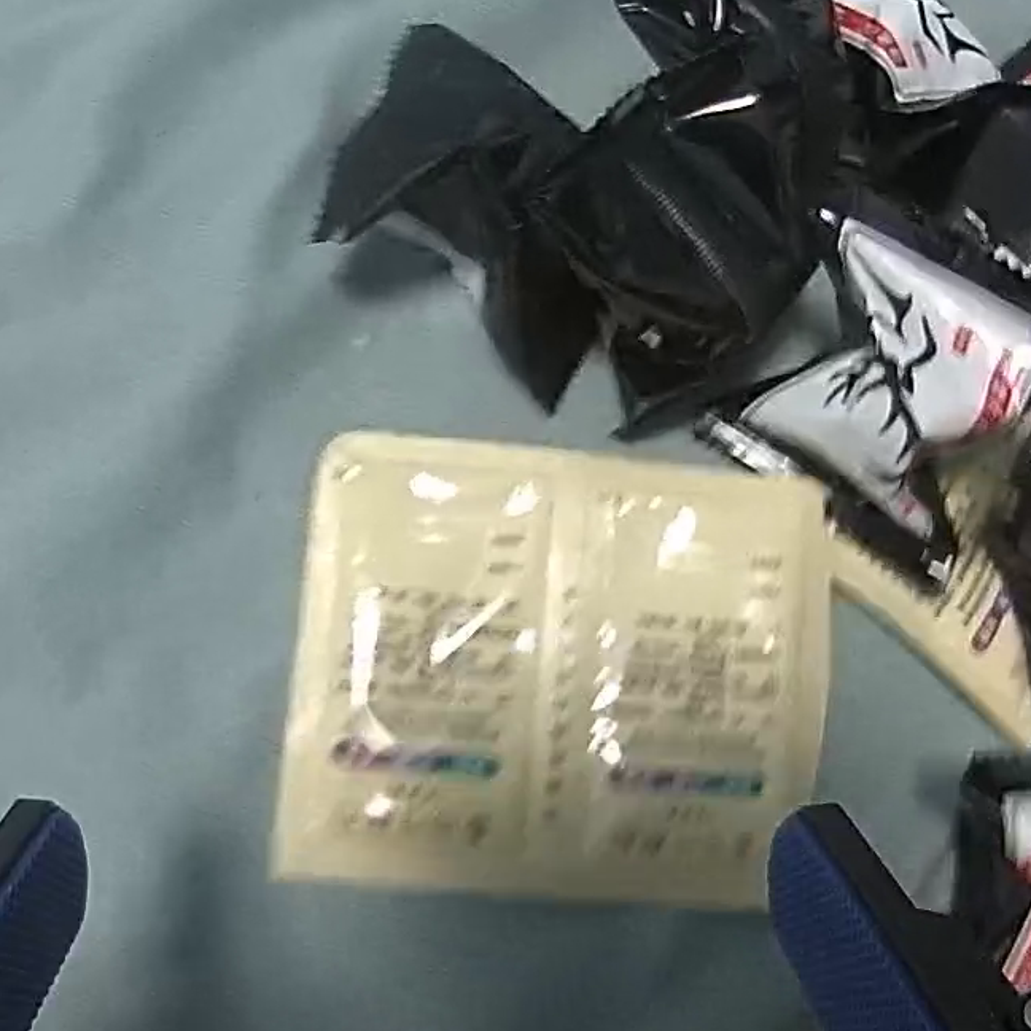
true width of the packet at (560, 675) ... 9 cm
